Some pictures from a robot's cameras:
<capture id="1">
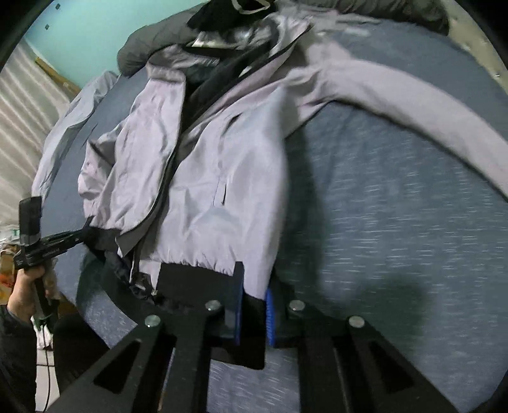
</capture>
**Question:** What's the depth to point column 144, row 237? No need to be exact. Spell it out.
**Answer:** Twenty-three centimetres

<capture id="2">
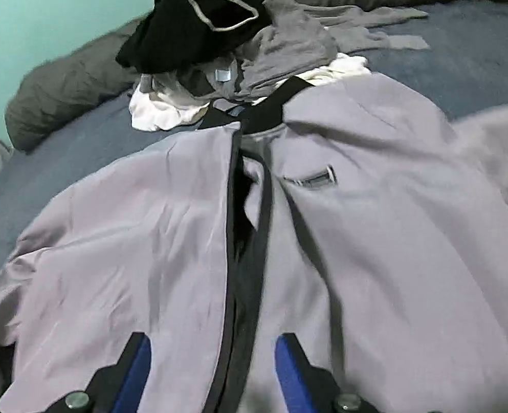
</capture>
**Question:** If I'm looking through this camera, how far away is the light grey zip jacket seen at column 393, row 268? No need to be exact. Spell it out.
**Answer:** Eighteen centimetres

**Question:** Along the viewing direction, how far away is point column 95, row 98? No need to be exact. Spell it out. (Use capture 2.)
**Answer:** Eighty-three centimetres

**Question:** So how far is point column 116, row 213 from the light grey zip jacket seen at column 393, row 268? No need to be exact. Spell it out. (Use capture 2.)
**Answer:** Twenty-six centimetres

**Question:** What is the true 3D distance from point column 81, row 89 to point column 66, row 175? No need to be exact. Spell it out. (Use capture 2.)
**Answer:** Forty centimetres

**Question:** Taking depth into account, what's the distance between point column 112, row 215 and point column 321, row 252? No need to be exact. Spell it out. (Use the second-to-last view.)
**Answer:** Thirty-three centimetres

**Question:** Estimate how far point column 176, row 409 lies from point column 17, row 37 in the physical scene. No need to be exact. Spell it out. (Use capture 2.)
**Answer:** One hundred forty-nine centimetres

